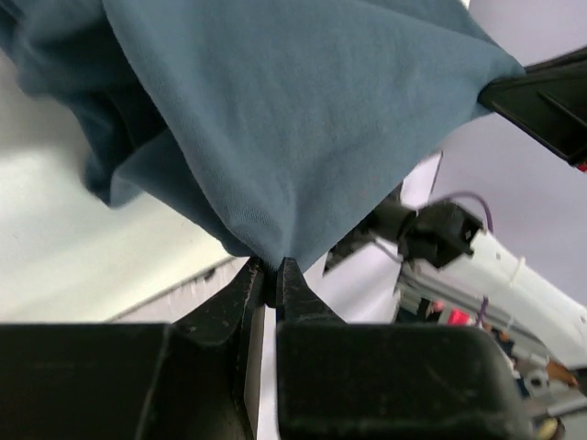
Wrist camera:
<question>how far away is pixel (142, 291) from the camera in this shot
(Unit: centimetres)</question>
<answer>27.7 centimetres.</answer>
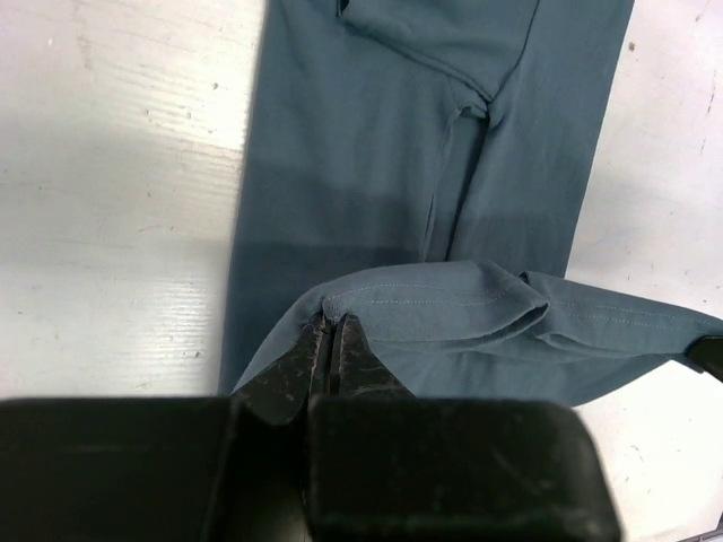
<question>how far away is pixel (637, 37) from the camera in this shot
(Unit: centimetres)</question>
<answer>31.7 centimetres.</answer>
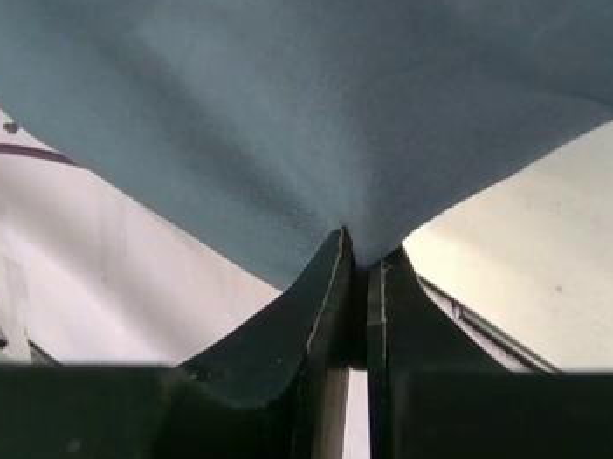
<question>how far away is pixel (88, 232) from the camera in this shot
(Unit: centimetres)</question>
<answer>63.3 centimetres.</answer>
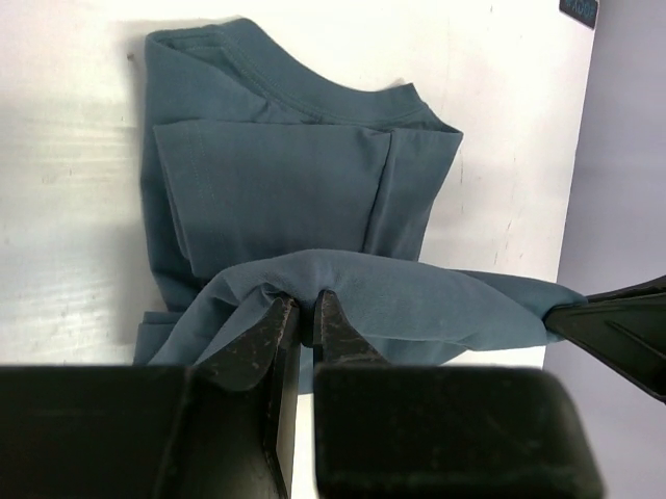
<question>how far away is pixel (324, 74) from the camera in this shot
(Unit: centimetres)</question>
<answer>29.5 centimetres.</answer>
